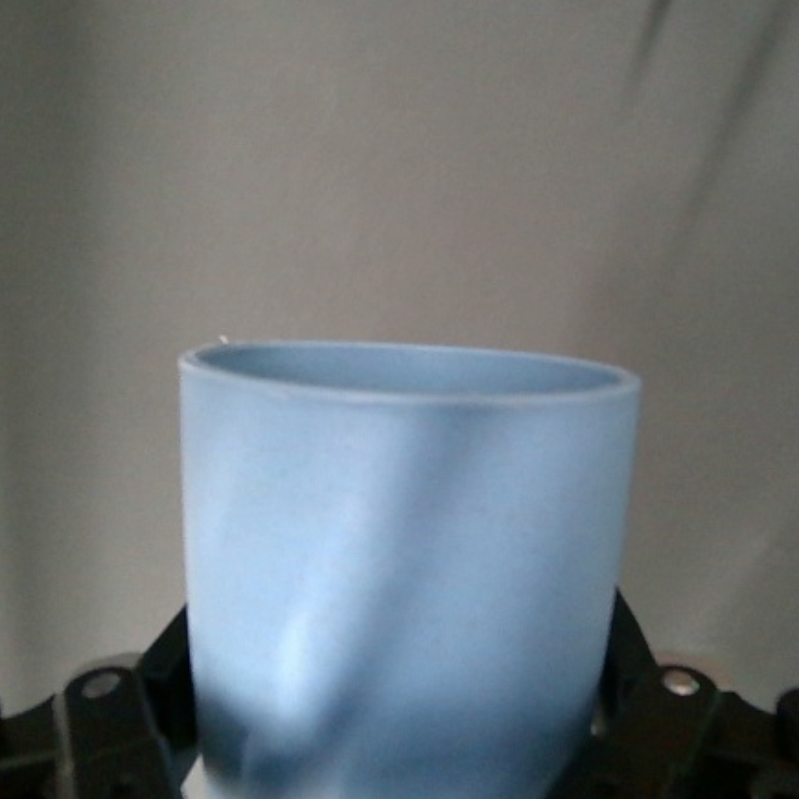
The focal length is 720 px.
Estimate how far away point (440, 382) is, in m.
0.171
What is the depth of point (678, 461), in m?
0.626
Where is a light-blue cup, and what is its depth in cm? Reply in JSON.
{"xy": [407, 509], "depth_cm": 9.1}
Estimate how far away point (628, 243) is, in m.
0.526
